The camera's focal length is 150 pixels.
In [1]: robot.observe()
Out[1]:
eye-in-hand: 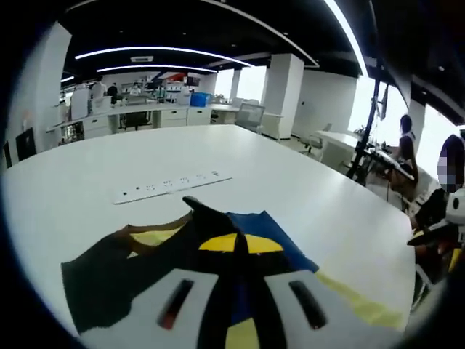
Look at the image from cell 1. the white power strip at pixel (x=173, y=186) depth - 32.0 centimeters
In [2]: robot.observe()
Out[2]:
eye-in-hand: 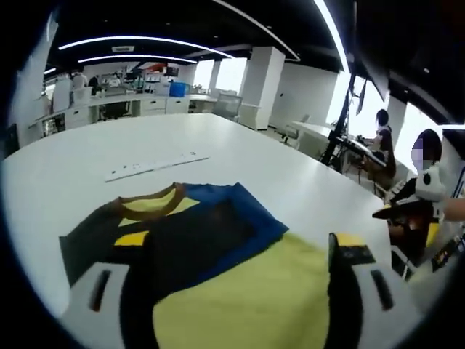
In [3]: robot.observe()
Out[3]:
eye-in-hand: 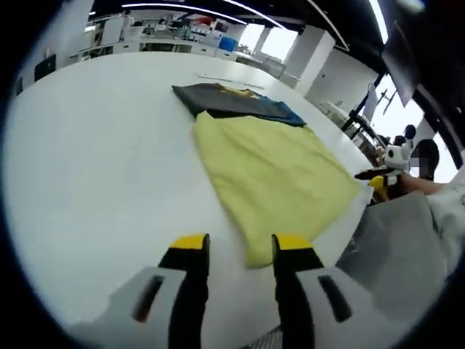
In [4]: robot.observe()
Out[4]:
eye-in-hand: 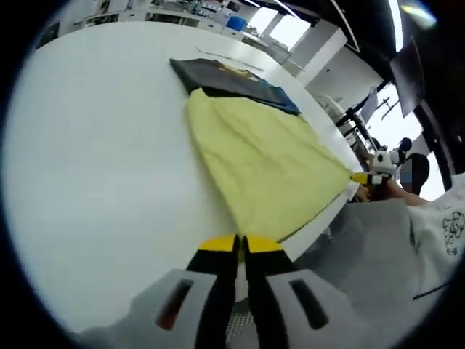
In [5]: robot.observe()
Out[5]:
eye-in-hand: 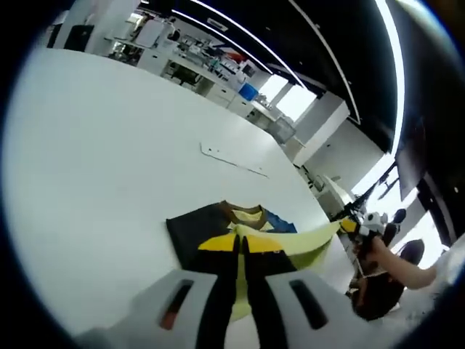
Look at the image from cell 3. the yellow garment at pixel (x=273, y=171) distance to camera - 23.3 centimeters
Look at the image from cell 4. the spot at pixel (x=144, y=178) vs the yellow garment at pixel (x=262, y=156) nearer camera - the spot at pixel (x=144, y=178)
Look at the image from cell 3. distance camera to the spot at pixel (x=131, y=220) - 11.7 centimeters
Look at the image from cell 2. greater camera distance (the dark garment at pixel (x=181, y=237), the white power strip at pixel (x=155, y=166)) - the white power strip
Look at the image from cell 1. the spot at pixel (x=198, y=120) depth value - 222.2 centimeters
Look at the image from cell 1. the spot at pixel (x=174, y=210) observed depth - 25.6 centimeters
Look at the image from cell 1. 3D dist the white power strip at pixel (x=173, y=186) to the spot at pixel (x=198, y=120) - 211.8 centimeters
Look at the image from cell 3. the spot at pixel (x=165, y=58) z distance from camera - 56.1 centimeters
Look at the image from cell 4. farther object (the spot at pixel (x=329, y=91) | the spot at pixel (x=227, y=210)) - the spot at pixel (x=329, y=91)
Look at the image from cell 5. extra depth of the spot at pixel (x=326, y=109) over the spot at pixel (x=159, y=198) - 344.5 centimeters
